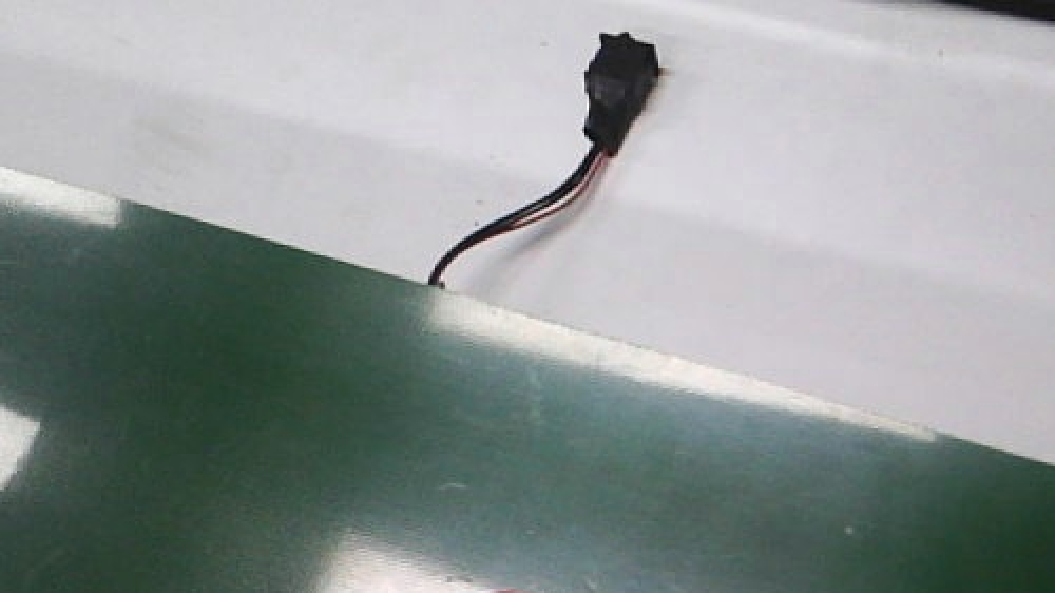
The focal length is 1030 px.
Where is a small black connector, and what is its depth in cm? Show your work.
Position in the image: (625, 68)
Endpoints: (589, 137), (637, 40)
Size in the image = sqrt((637 - 589)**2 + (137 - 40)**2) = 108 px
True size ~ 3.7 cm
Distance from the camera = focal length * true size / size in the image = 1030 * 3.7 / 108 = 35.3 cm
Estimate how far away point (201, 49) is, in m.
0.40
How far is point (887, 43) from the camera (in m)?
0.35
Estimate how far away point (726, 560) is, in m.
0.23
